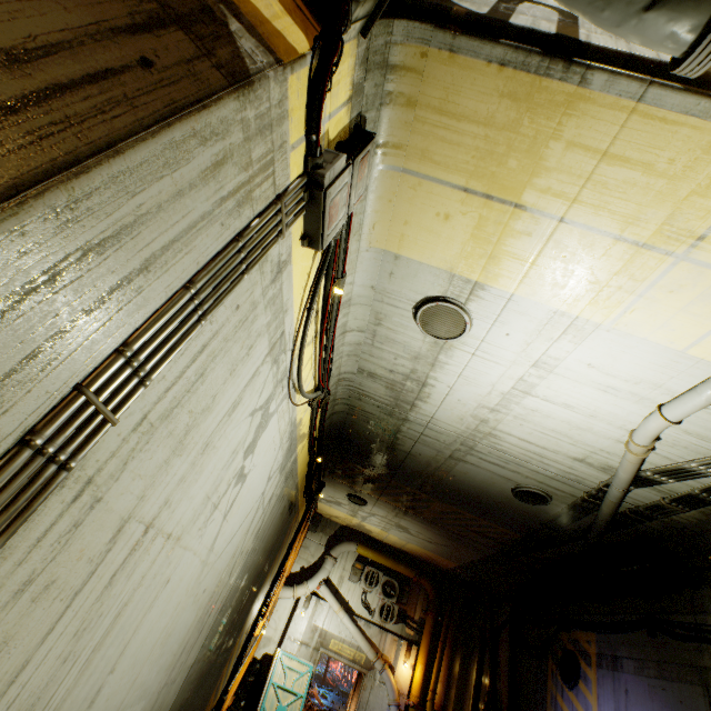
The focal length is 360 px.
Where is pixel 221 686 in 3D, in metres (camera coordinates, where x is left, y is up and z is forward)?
(3.14, -7.74, 8.33)

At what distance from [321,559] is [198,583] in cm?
1419

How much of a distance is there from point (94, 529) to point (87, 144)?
5.87 feet

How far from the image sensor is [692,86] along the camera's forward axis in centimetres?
272

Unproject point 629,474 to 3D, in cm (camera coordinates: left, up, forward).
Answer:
(-453, -197, 588)

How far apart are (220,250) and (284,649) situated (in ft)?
56.1

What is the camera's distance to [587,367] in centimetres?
492

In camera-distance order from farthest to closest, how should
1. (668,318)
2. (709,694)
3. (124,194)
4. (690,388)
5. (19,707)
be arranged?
1. (709,694)
2. (690,388)
3. (668,318)
4. (19,707)
5. (124,194)

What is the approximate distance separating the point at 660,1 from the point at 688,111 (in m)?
1.05

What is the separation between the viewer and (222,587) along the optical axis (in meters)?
4.89

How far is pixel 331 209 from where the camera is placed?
2865mm

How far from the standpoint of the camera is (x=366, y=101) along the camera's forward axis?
3.21 metres

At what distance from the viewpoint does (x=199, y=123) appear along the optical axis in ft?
4.94

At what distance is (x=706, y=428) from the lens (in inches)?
195

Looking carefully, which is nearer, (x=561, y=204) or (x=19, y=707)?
(x=19, y=707)

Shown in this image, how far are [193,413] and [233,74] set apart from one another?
1.91 m

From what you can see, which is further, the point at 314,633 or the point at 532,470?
the point at 314,633

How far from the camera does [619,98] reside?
2.85 metres

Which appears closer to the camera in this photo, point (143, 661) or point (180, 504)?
point (180, 504)

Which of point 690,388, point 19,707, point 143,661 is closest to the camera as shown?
point 19,707

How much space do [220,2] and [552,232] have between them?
11.4 ft

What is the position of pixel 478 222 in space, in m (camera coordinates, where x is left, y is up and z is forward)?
(-1.38, 1.49, 4.00)

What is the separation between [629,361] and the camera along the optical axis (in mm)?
4609
